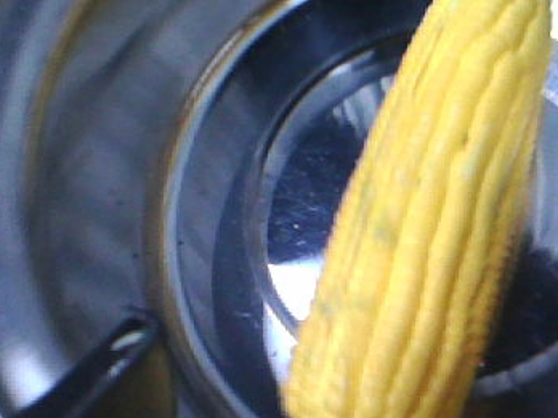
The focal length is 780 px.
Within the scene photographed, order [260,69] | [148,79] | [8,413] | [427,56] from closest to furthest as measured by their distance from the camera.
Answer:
1. [8,413]
2. [427,56]
3. [148,79]
4. [260,69]

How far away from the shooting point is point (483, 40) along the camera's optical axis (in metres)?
0.218

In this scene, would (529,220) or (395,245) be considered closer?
(395,245)

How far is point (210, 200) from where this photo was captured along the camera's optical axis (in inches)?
11.37

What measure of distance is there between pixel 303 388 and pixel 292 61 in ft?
0.444

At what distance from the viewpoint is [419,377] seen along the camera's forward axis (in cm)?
19.2

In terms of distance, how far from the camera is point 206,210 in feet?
0.942

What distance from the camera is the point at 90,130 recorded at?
0.240 metres

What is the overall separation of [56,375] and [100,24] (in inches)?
3.97

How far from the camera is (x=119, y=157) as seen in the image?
0.827 feet

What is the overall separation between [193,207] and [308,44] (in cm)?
7.4

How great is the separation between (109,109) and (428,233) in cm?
10.7

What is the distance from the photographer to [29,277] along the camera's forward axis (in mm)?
210

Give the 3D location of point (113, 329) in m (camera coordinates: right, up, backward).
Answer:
(-0.046, -0.033, -0.230)

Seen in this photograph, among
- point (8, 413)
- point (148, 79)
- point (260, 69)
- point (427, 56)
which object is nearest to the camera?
point (8, 413)

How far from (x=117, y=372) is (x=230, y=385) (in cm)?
17.1

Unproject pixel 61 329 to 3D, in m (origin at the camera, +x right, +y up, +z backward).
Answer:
(-0.054, -0.030, -0.209)

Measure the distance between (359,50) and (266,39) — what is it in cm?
3.7

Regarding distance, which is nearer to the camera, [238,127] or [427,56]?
[427,56]

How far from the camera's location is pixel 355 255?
0.209 metres

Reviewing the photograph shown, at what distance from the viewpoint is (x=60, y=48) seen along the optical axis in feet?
0.743

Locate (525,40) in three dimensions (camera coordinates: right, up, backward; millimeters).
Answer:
(70, 48, -214)

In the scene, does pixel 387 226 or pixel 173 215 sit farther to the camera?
pixel 173 215
